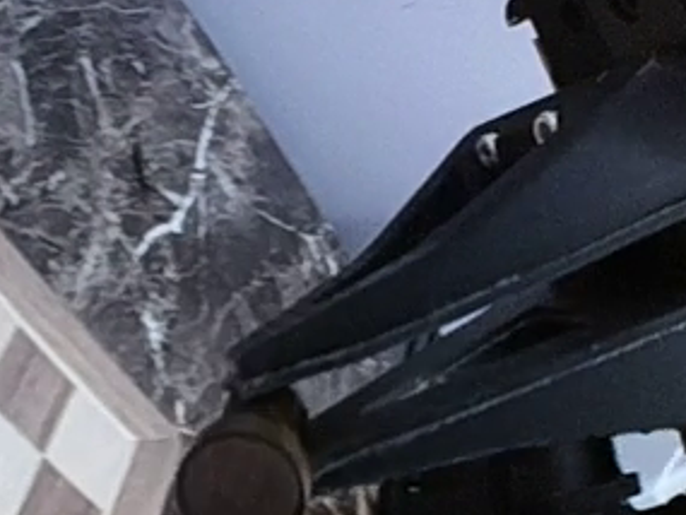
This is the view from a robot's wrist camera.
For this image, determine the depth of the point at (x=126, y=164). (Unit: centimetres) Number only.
38.0
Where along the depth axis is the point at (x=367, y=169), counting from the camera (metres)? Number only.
0.634
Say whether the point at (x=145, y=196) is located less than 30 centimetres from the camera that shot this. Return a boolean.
false
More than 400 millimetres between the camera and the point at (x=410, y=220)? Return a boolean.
false
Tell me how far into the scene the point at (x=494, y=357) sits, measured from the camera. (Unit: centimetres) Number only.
11.8
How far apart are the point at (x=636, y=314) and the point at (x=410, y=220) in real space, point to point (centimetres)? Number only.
4.7
